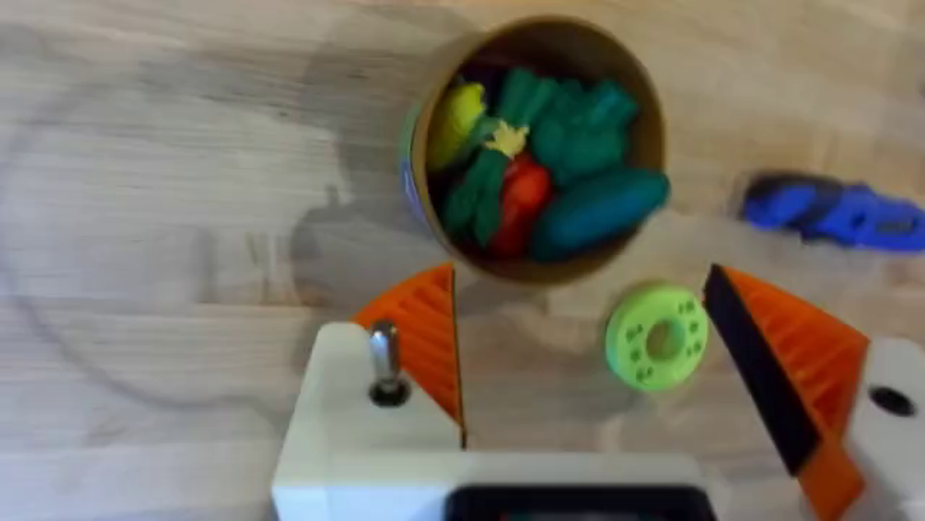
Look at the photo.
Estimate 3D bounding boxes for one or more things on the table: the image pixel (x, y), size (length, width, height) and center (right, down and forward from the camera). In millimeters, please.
brown cardboard container: [583, 49], [134, 134, 98], [26, -61, 309] mm

